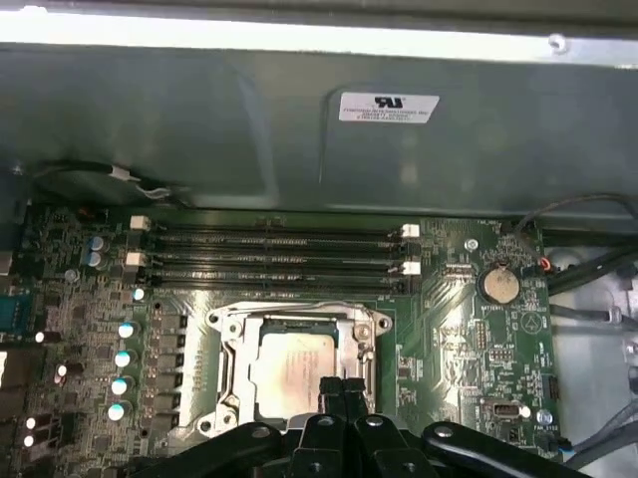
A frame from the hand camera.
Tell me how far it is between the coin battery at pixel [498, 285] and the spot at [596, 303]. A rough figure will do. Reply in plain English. About 3 inches apart.
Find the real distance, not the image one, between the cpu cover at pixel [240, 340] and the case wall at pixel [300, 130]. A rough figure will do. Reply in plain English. 5 inches or so.
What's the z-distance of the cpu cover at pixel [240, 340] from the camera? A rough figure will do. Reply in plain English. Maybe 8 inches.
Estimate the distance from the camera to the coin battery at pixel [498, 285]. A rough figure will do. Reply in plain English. 9 inches or so.
